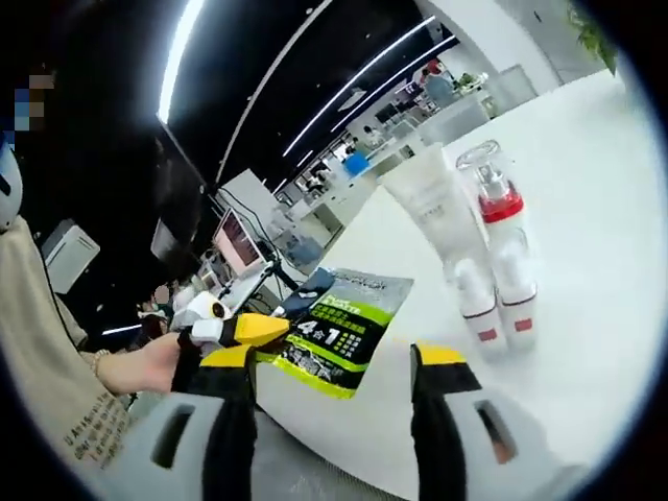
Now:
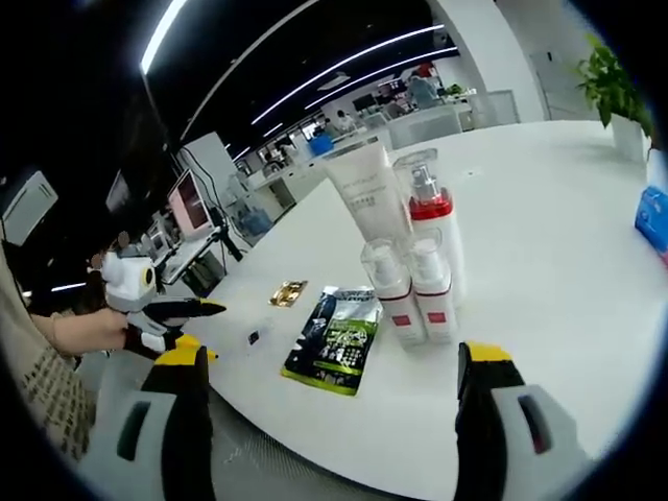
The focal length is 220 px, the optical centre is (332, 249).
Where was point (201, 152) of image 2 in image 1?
[240, 190]
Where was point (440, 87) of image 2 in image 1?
[453, 80]
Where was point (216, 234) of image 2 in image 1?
[269, 268]
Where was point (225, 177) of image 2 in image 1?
[269, 211]
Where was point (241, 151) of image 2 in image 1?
[279, 184]
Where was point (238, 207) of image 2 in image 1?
[286, 238]
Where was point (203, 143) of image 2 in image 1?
[239, 181]
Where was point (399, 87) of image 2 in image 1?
[415, 90]
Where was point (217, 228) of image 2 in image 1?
[270, 262]
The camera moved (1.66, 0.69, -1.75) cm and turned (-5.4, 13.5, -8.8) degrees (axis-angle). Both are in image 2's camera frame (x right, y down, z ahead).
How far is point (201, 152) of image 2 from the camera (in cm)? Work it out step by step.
Same point in image 1: (240, 190)
Lens distortion: too large to triangulate
Depth by eye ≈ 354.9 cm
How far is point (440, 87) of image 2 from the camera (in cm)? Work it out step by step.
Same point in image 1: (453, 80)
Lens distortion: too large to triangulate
Depth by eye ≈ 346.8 cm
